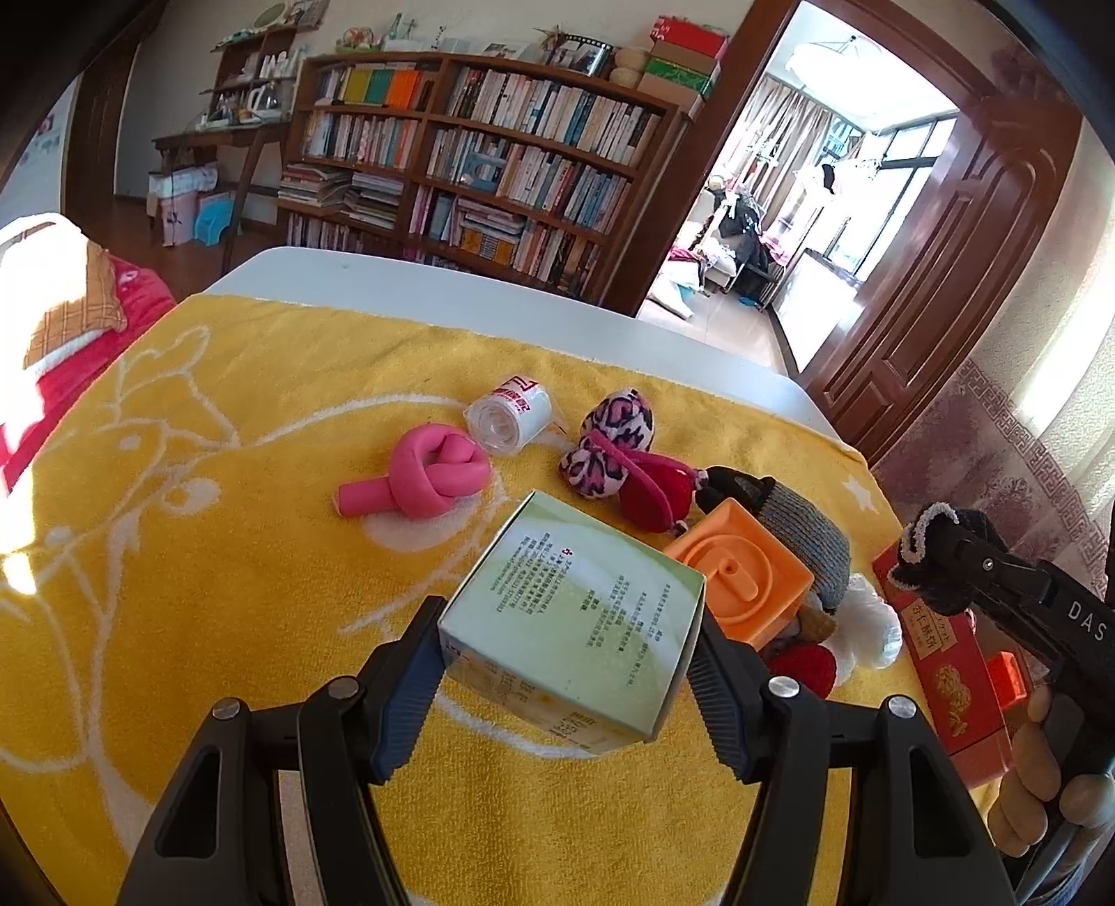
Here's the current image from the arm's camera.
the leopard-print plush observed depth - 222mm
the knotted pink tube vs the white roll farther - the white roll
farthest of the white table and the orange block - the white table
